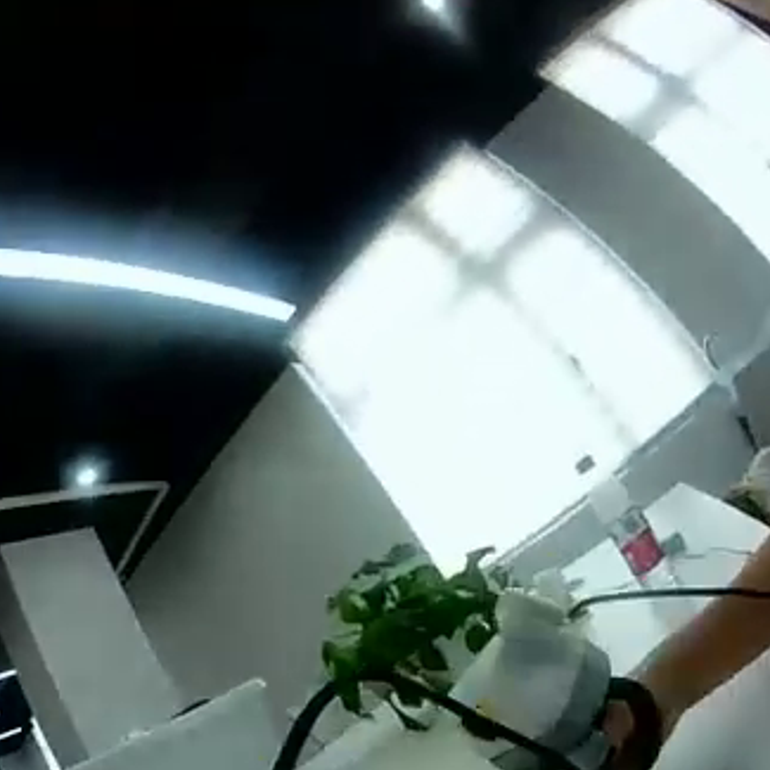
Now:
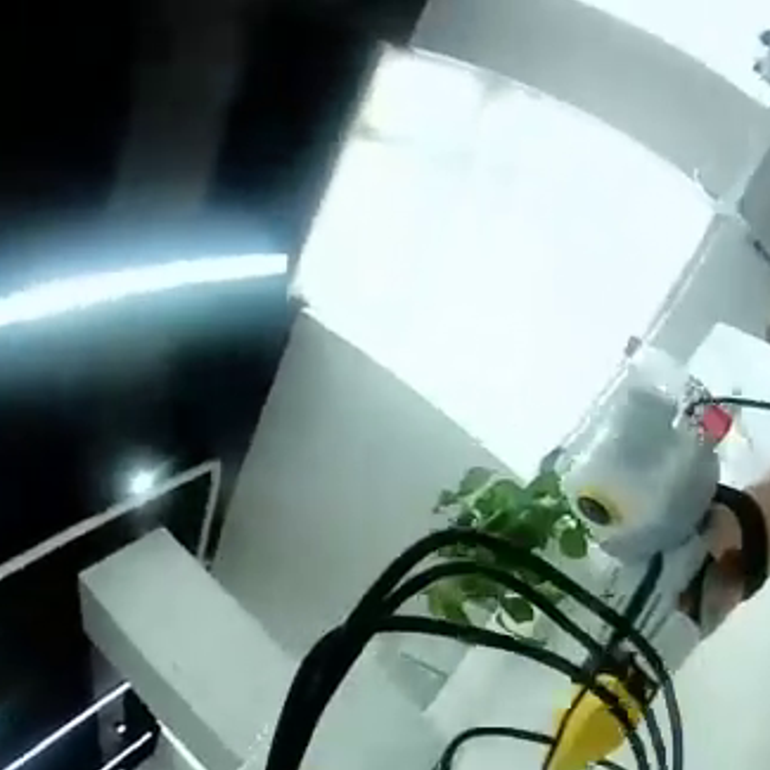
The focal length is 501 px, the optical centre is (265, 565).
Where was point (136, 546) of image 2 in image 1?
[63, 538]
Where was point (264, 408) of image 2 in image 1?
[226, 445]
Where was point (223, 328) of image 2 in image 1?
[215, 355]
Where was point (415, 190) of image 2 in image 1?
[440, 284]
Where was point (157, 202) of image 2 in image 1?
[200, 215]
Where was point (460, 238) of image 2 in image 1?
[465, 341]
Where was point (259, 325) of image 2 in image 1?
[248, 364]
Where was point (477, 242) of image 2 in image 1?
[479, 350]
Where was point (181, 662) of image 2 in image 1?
[71, 661]
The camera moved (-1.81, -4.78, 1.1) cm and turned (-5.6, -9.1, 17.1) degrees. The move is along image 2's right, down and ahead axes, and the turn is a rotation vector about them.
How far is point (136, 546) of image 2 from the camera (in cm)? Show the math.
Match in image 1: (63, 538)
Lens distortion: too large to triangulate
Depth: about 349.9 cm
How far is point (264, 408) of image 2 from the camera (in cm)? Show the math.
Match in image 1: (226, 445)
Lens distortion: small
Corrected for the turn = (226, 445) rotated by (5.6, 9.1, -17.1) degrees = (263, 399)
Disparity in y = 399 - 408 = -9 px, too small to triangulate
Depth: about 357.5 cm
